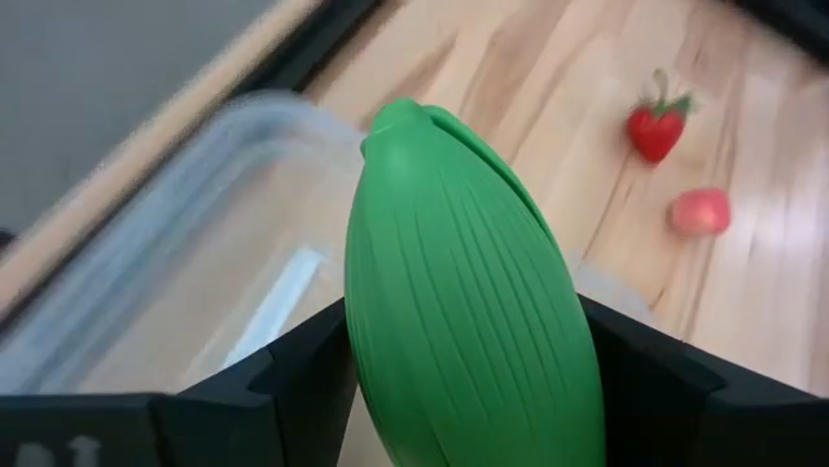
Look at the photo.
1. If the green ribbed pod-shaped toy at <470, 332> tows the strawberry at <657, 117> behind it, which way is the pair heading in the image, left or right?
left
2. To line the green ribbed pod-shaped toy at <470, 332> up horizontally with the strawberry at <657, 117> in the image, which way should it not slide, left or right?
left
